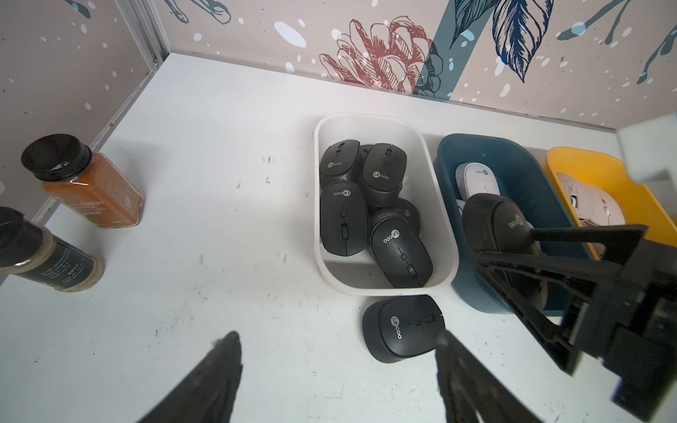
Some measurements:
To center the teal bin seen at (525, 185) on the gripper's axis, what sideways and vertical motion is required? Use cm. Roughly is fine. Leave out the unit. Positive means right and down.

(30, 5)

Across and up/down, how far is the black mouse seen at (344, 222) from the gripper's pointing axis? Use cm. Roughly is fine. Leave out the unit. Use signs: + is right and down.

(1, 5)

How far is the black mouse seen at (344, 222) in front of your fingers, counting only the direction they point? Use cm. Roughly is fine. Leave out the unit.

17

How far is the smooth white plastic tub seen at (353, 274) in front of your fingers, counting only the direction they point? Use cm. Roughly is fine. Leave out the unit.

17

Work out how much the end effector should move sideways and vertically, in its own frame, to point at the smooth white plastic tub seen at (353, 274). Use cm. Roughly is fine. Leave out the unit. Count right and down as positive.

(2, 12)

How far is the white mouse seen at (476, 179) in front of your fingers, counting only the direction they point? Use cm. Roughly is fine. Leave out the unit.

29

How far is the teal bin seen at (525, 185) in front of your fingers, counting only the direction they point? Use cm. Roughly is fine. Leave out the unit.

28

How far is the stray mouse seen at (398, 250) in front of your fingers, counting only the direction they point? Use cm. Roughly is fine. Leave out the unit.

16

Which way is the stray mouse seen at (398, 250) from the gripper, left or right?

right

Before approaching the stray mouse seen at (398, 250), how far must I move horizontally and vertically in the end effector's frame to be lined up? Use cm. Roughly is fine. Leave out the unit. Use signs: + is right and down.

(7, 8)

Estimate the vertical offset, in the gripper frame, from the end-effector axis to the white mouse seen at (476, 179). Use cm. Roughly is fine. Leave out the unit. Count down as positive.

5

